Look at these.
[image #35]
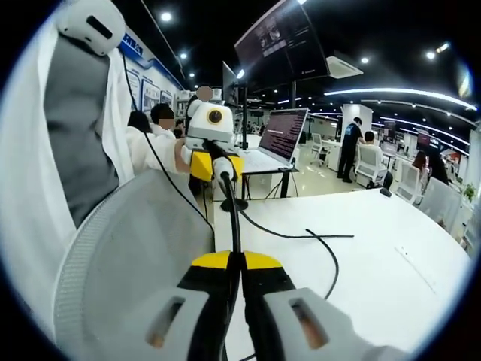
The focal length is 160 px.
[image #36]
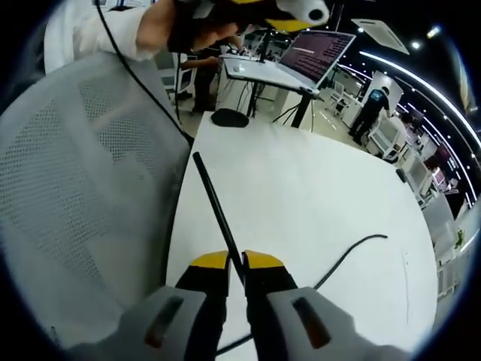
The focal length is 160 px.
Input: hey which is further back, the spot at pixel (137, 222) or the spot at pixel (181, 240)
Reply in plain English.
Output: Between the spot at pixel (181, 240) and the spot at pixel (137, 222), the one that lies farther from the camera is the spot at pixel (181, 240).
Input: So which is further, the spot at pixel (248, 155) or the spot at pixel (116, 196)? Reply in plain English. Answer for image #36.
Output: Out of the spot at pixel (248, 155) and the spot at pixel (116, 196), the one further from the camera is the spot at pixel (248, 155).
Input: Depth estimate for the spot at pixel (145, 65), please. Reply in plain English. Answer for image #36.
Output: From where the picture was taken, the spot at pixel (145, 65) is about 0.162 meters away.
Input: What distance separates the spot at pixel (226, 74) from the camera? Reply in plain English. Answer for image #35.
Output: The estimated depth of the spot at pixel (226, 74) from the camera is 1.204 meters.
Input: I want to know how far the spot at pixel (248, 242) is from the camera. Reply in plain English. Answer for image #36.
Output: Seen from the camera, the spot at pixel (248, 242) lies at a depth of 0.213 meters.
